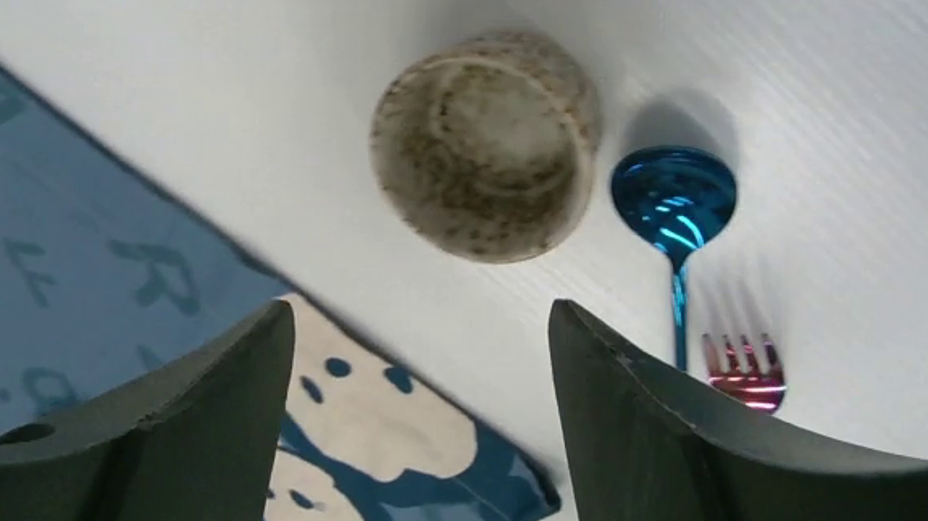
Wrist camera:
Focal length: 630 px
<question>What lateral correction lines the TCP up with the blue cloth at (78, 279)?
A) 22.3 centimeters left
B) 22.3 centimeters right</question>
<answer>A</answer>
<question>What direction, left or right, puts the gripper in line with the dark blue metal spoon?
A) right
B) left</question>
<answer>A</answer>
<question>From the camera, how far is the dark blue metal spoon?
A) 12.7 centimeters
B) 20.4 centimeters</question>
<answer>B</answer>
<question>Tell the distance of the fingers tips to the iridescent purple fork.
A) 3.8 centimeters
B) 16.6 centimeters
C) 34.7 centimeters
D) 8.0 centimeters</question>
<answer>B</answer>
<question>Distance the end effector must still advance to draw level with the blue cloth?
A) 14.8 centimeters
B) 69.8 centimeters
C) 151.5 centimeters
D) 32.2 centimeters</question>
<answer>A</answer>
